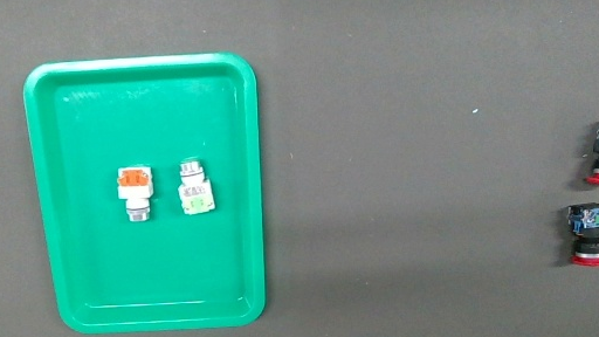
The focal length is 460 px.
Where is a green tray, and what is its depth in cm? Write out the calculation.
Pixel: (173, 270)
Opposite edges: (138, 59), (155, 328)
Size in pixels = √((155 − 138)² + (328 − 59)²) = 270 px
Real size ≈ 33.0 cm
Distance from the camera = focal length × real size ÷ size in pixels = 460 × 33.0 ÷ 270 = 56.2 cm
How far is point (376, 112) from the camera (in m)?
0.544
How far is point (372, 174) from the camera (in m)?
0.563
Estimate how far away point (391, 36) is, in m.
0.522
